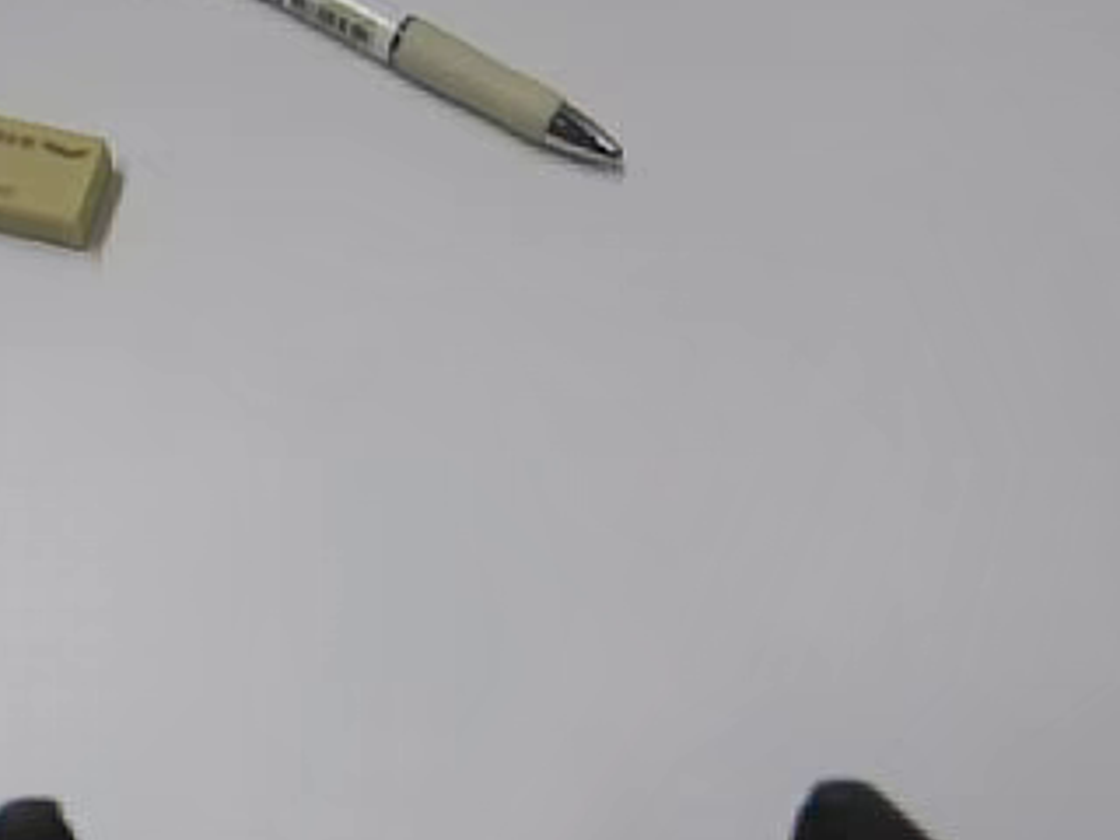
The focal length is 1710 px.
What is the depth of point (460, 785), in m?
0.319
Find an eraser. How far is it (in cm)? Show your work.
Position in the image: (8, 173)
Edge pixels: (8, 231), (33, 125)
Size in pixels = sqrt((33 - 8)^2 + (231 - 125)^2) = 109 px
Real size ≈ 2.3 cm
Depth = focal length * real size / size in pixels = 1710 * 2.3 / 109 = 36.1 cm
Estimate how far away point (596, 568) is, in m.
0.336
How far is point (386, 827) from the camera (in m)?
0.316
